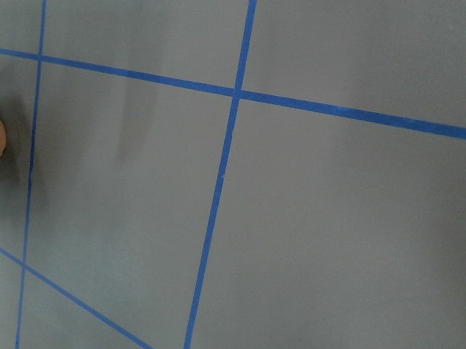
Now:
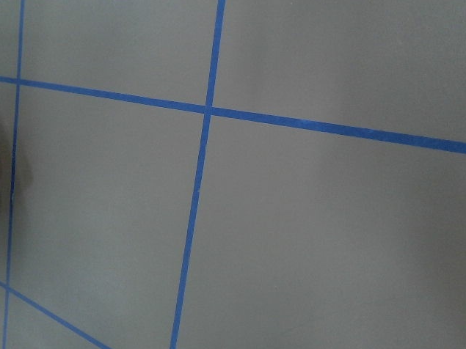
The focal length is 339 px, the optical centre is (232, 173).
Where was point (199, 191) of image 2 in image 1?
[223, 177]
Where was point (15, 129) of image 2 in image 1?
[35, 106]
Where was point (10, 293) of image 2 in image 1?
[26, 271]
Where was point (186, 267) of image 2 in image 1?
[206, 254]
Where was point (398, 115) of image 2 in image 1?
[443, 106]
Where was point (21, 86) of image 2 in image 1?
[43, 63]
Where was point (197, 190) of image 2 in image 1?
[222, 176]
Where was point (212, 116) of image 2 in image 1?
[240, 100]
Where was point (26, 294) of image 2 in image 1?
[42, 272]
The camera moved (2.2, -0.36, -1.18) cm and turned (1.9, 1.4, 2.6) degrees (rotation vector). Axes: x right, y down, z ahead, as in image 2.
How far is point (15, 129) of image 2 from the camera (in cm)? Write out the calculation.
Same point in image 1: (35, 106)
Lens distortion: small
Without the rotation = (35, 106) rotated by (-1.9, -1.4, -2.6) degrees = (22, 126)
Parallax in x = 22 - 15 = 7 px, too small to triangulate
Depth ~ 61.3 cm
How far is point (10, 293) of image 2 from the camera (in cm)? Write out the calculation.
Same point in image 1: (26, 271)
Lens distortion: small
Without the rotation = (26, 271) rotated by (-1.9, -1.4, -2.6) degrees = (17, 295)
Parallax in x = 17 - 10 = 7 px, too small to triangulate
Depth ~ 65.9 cm
